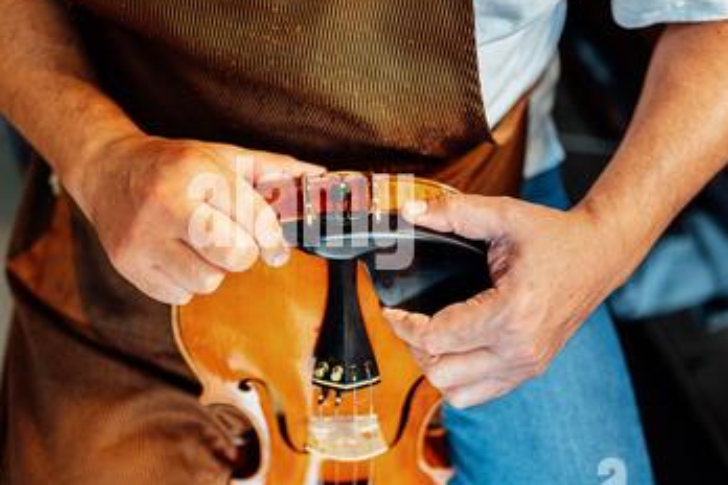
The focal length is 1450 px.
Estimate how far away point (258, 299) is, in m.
0.769
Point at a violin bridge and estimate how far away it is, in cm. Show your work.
Location: (346, 437)
Opposite edges: (308, 435), (385, 440)
Span in pixels = √((385 − 308)² + (440 − 435)²) = 77 px
Actual span ≈ 4.3 cm
Distance = focal length × actual span / span in pixels = 1450 × 4.3 / 77 = 81.0 cm
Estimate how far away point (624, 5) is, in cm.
76.0
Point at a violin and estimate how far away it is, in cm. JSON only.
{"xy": [333, 358], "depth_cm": 76.1}
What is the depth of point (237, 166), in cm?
70.7
